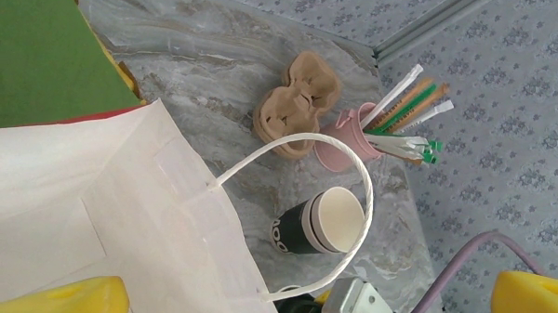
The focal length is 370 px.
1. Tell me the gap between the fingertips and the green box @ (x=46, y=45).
Approximately 42.4 cm.
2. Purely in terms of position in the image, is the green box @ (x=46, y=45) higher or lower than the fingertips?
Higher.
